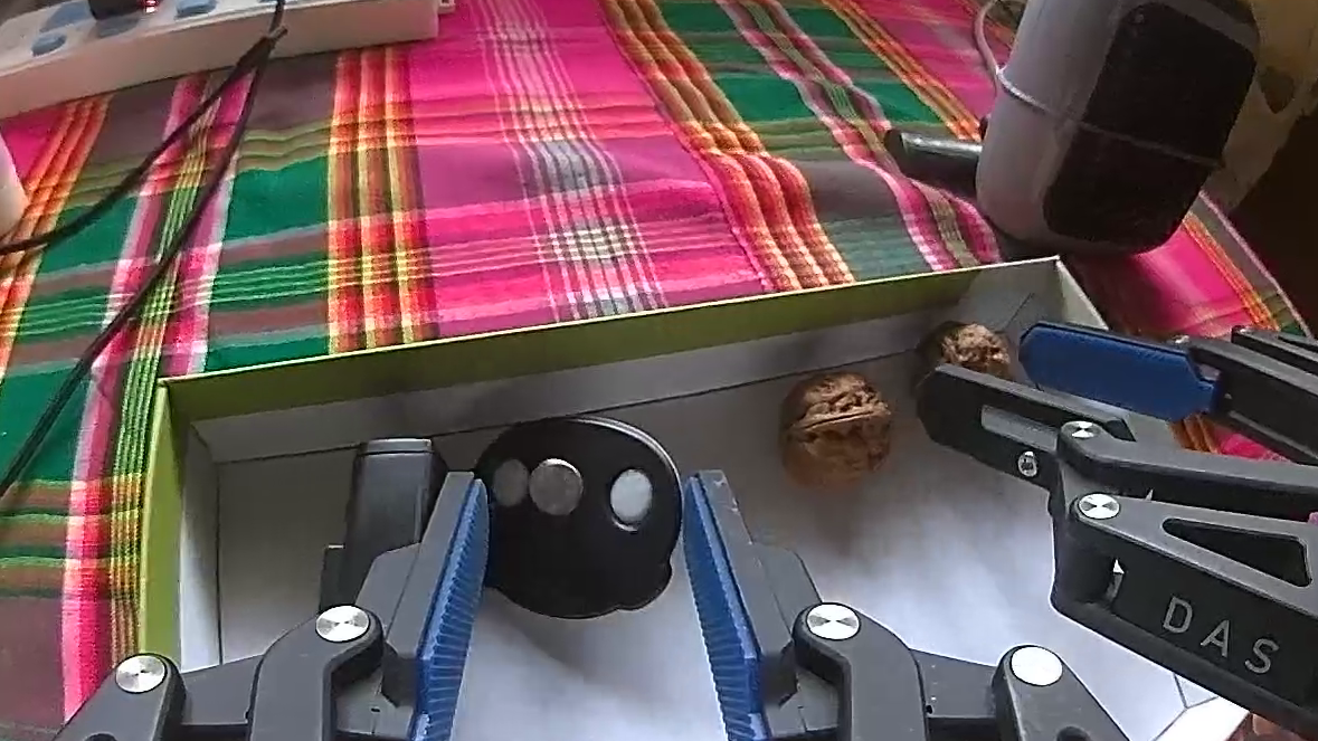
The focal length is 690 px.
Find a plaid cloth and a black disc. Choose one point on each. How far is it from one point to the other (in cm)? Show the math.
Plaid cloth: pixel (617, 133), depth ~ 24.7 cm
Black disc: pixel (586, 496), depth ~ 12.9 cm
Difference across the image ~ 10.2 cm
Depth difference = 24.7 - 12.9 = 11.8 cm
Total distance = sqrt(difference across the image**2 + depth difference**2) = sqrt(10.2**2 + 11.8**2) = 15.6 cm
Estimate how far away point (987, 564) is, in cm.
14.7
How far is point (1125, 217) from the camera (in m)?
0.205
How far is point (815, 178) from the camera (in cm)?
23.2
